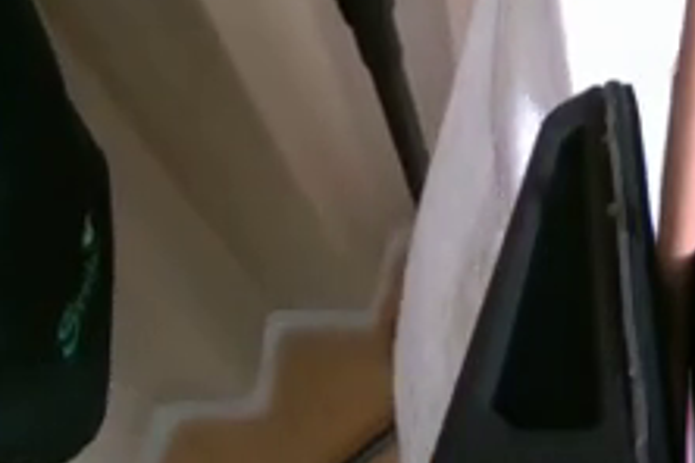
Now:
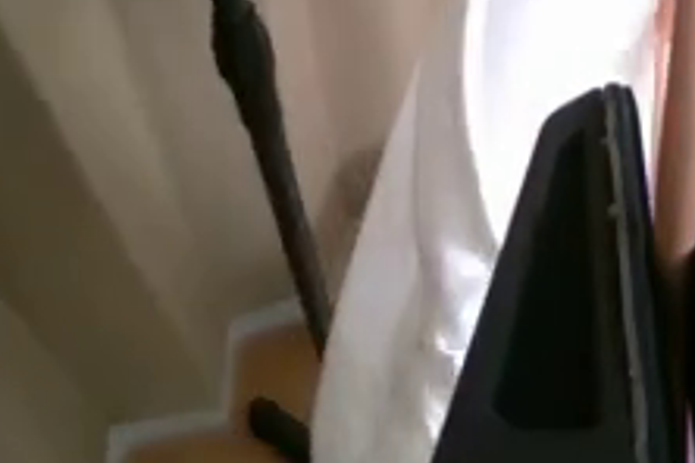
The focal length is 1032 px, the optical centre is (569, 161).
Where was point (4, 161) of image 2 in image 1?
[176, 59]
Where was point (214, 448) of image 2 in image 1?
[361, 348]
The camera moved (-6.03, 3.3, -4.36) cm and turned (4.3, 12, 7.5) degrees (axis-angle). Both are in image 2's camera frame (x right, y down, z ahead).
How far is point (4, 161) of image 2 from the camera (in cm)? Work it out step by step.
Same point in image 1: (176, 59)
Lens distortion: small
Corrected for the turn = (176, 59) rotated by (-4.3, -12, -7.5) degrees = (-101, 203)
Parallax in x = -101 − 4 = -105 px
Pixels from centre = -101 − 569 = -670 px
Depth = (focal length × move right − pixels from centre × move ahead) ÷ parallax = (1032 × (-6.03) − (-670) × (-4.36)) ÷ (-105) = (-6222.96 − 2921.2) ÷ (-105) = -9144.16 ÷ (-105) = 87.1 cm
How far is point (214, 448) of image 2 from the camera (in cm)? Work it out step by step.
Same point in image 1: (361, 348)
Lens distortion: small
Corrected for the turn = (361, 348) rotated by (-4.3, -12, -7.5) degrees = (152, 487)
Parallax in x = 152 − 214 = -62 px
Pixels from centre = 152 − 569 = -417 px
Depth = (focal length × move right − pixels from centre × move ahead) ÷ parallax = (1032 × (-6.03) − (-417) × (-4.36)) ÷ (-62) = (-6222.96 − 1818.12) ÷ (-62) = -8041.08 ÷ (-62) = 129.7 cm
